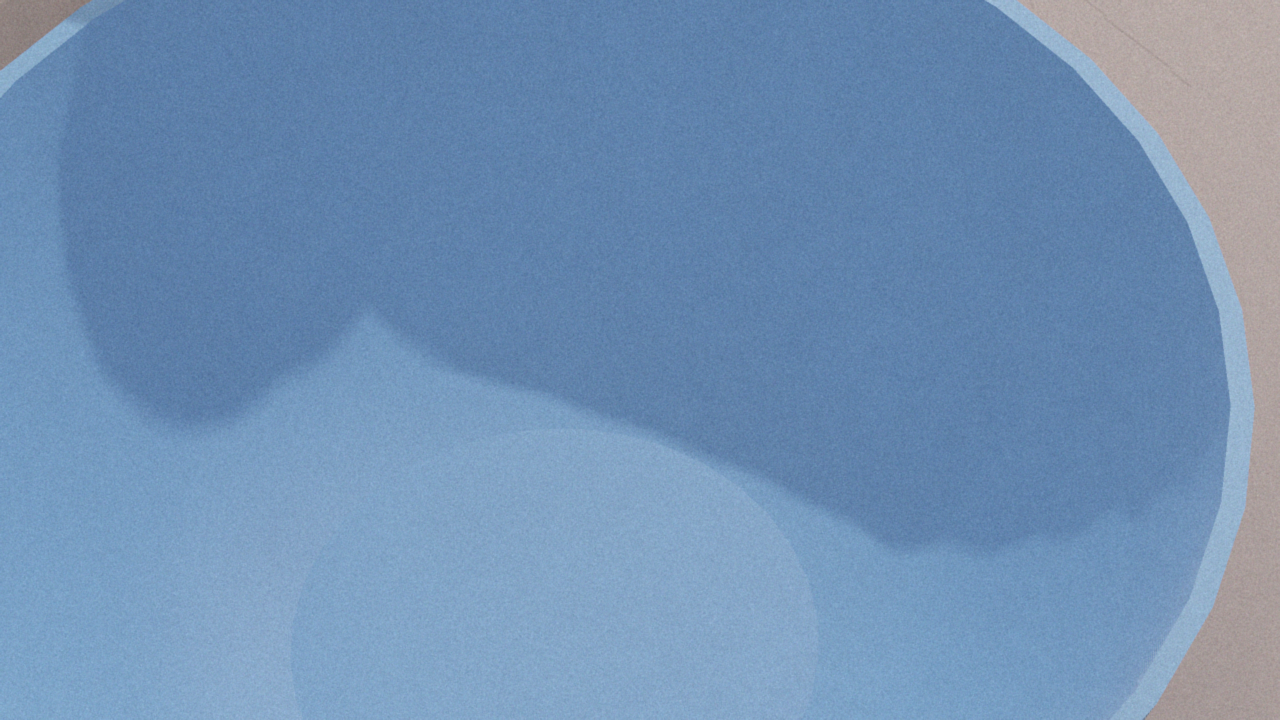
What's the distance between the surface at (513, 655) and the surface at (1082, 293)? (in m) No need to be exact.

0.09 metres

How far do you reckon the surface at (463, 594) is from the surface at (701, 110)? (in m) No need to be exact.

0.08 metres

camera to the surface at (513, 655) distance pls
(in m) No need to be exact.

0.53 metres

